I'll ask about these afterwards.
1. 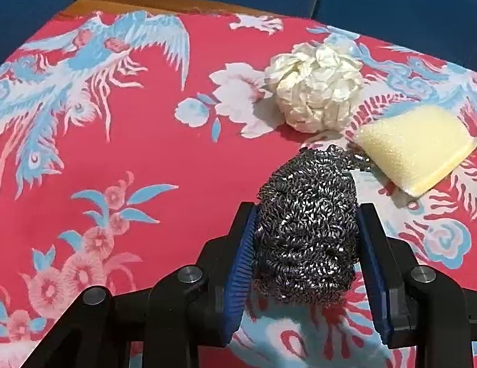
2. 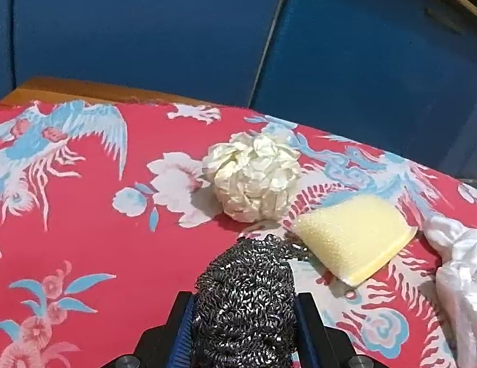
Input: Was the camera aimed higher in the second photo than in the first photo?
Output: Yes.
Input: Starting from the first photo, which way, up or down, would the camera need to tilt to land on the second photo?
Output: Up.
